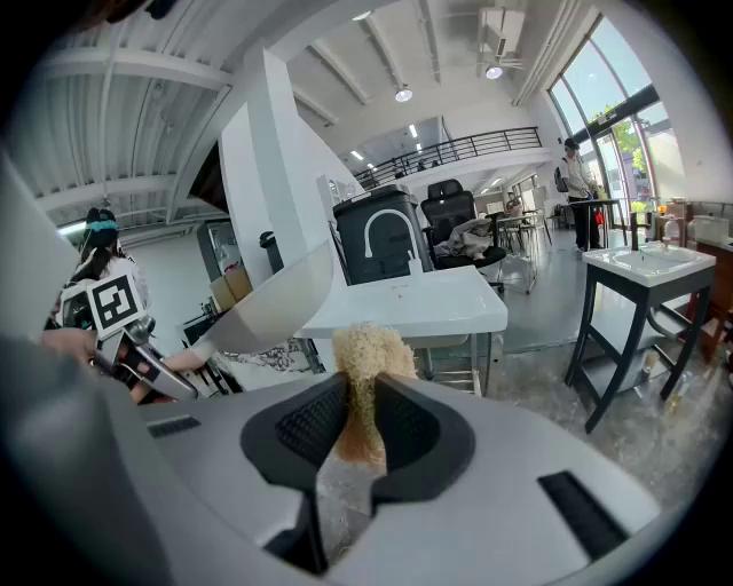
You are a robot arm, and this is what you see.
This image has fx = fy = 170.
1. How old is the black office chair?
The photo can't show how old the chair is.
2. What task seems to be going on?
A gripper is holding a tan, brush-like object near a white sink, perhaps to clean it.
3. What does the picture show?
A fisheye view from a gripper holding a tan, bristly object in front of a white sink, in a bright, high-ceilinged room with people in the background.
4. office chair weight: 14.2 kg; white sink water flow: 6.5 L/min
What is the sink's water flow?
6.5 L/min
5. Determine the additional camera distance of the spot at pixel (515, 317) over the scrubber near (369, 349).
about 931 mm
